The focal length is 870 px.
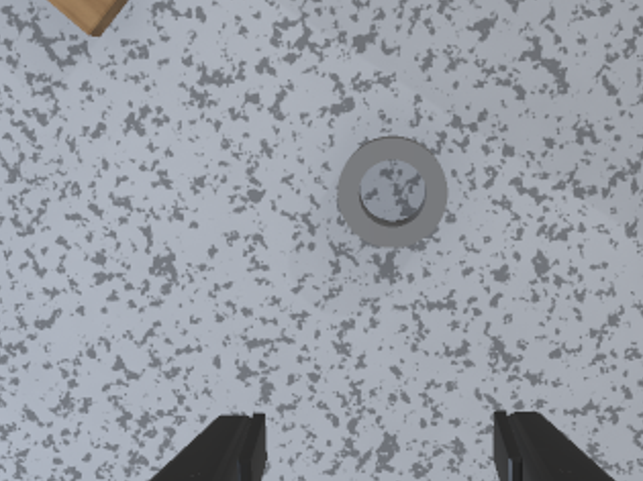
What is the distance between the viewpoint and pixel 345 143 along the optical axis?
42.6 cm

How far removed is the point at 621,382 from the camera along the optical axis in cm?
43.6

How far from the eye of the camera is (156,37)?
0.424m

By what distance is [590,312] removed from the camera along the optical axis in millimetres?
431

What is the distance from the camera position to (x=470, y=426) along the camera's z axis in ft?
1.465

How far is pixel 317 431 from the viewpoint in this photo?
1.489ft

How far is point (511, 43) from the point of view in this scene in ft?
1.347
